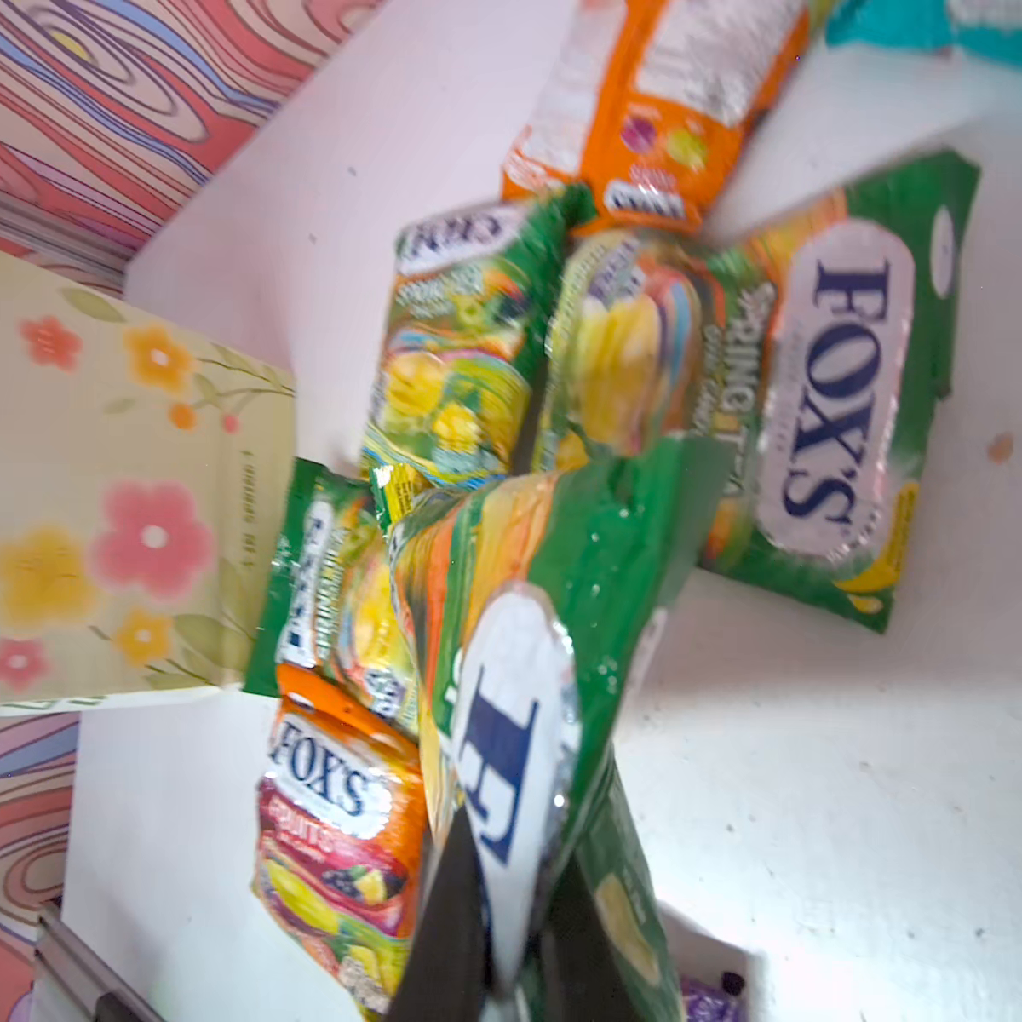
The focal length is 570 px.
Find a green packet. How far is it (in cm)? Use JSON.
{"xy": [779, 342], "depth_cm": 17.9}
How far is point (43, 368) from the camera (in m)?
0.28
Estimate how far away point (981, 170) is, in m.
0.18
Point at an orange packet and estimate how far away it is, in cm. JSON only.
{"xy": [665, 79], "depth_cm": 22.6}
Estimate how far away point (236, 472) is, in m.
0.36
